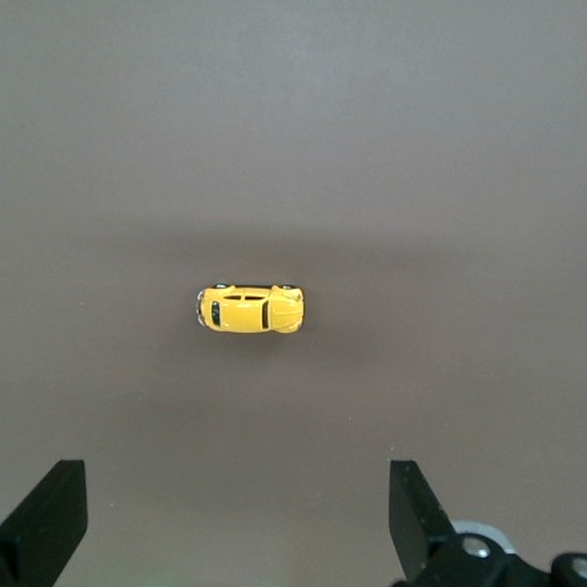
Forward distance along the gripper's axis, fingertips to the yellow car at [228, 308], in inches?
13.8 inches along the approach axis.
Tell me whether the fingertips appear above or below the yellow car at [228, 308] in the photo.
The fingertips appear below the yellow car at [228, 308] in the photo.
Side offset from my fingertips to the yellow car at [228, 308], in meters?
About 0.033 meters left, I think.
